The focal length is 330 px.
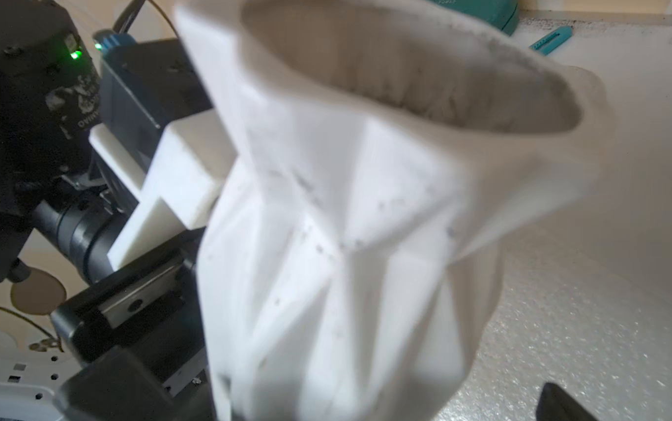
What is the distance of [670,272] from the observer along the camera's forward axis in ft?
0.812

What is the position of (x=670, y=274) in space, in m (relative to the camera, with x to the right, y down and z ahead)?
(0.279, 0.050, 0.247)

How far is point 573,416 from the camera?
0.074m

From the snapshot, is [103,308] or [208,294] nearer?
[208,294]

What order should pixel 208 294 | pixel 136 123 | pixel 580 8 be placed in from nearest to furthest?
pixel 208 294, pixel 136 123, pixel 580 8

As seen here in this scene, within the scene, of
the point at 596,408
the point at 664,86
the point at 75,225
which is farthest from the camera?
the point at 664,86

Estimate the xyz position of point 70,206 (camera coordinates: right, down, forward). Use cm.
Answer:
(-14.7, -0.2, 19.9)

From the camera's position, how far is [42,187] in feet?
0.646

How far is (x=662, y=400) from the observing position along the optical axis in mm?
217

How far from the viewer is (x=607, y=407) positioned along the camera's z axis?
0.234m

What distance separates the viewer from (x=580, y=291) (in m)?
0.279

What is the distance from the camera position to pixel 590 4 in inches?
16.85

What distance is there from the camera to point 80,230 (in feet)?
0.628

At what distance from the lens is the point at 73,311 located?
0.150 metres

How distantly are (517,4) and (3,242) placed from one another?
66.3 cm

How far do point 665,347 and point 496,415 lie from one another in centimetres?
14.1

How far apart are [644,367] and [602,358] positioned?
2.6 centimetres

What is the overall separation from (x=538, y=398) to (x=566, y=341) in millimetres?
52

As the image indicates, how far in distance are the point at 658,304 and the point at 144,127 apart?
36.4 cm

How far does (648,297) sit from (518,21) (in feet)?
1.362

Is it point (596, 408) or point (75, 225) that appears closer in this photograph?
point (75, 225)

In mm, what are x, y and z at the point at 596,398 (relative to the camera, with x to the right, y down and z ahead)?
(207, 139, 240)

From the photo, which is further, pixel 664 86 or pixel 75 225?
pixel 664 86
